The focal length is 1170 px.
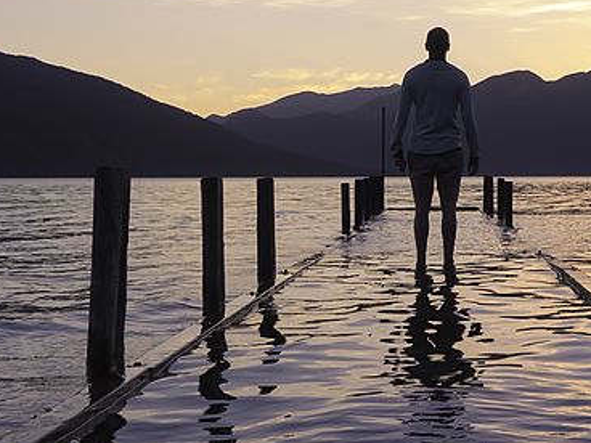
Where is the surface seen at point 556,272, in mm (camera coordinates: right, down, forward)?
(3627, 707, 16092)

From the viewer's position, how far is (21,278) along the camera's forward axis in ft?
63.2

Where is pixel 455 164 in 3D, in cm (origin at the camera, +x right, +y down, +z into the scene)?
(171, -61, 1249)

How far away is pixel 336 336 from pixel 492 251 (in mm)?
11657

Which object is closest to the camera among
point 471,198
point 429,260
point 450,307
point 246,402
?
point 246,402

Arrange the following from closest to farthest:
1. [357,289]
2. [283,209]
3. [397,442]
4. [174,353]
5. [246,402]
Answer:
[397,442] → [246,402] → [174,353] → [357,289] → [283,209]

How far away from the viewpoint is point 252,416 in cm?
674

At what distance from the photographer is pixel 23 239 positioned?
30439mm

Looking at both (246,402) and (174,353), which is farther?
(174,353)

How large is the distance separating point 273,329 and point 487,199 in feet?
108

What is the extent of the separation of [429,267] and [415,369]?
914 cm

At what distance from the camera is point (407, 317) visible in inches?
437

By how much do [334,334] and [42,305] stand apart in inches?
246

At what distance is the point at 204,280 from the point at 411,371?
362 centimetres

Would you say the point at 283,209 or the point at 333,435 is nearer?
the point at 333,435

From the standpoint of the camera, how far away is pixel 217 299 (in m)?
11.4

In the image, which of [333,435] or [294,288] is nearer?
[333,435]

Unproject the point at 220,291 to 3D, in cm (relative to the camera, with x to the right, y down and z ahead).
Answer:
(-71, 68, 1150)

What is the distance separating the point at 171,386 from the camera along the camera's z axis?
791cm

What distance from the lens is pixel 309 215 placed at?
4609 centimetres

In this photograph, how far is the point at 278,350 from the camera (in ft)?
30.8

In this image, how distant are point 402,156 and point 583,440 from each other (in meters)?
6.72

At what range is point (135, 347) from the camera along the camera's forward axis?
38.1ft
